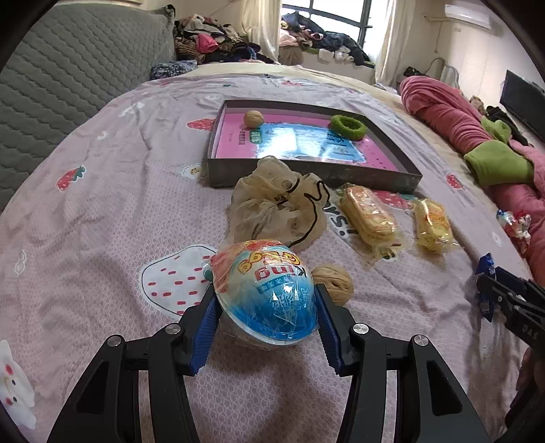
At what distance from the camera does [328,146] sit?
1.025 feet

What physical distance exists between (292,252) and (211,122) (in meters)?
0.330

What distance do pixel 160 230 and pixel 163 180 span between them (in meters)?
0.080

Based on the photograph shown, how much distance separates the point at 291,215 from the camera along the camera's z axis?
0.166 m

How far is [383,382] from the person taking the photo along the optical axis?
46mm

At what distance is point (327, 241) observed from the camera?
0.606ft

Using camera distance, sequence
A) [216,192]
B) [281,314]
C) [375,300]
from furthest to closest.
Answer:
[216,192], [375,300], [281,314]

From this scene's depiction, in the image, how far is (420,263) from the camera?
170 millimetres

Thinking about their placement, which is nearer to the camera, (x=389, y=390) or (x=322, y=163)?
(x=389, y=390)

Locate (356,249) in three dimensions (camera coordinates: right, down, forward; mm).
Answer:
(79, 15, 180)

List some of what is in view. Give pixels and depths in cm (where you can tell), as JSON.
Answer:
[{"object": "mesh pouch", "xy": [277, 201]}, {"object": "green hair tie", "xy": [347, 127]}, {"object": "wrapped egg-shaped toy", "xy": [268, 293], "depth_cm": 8.8}, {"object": "tray", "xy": [405, 177], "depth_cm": 24.5}, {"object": "bed sheet", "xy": [102, 211], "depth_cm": 17.3}, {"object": "walnut", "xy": [336, 282], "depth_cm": 13.6}]

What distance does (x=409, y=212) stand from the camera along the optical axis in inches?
9.05

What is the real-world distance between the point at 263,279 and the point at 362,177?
21.2 cm

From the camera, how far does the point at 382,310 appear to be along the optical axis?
0.454 feet

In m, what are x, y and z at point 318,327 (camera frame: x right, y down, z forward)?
(0.024, 0.047, 0.095)

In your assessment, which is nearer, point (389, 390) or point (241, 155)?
point (389, 390)

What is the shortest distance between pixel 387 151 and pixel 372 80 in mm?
2926

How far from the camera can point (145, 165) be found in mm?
234
